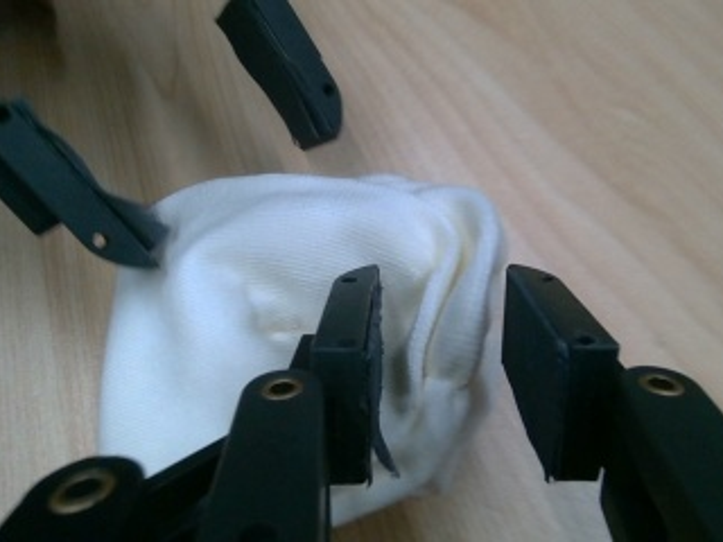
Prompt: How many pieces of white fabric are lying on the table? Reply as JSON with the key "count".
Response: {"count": 1}

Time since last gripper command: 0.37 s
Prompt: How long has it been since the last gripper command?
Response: 0.37 s

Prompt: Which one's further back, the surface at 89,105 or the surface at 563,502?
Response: The surface at 89,105.

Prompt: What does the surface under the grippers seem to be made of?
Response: It seems to be made of wood or a wood-look material.

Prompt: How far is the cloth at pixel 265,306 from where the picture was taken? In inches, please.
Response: 3.6 in.

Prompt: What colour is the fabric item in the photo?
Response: The fabric item is white.

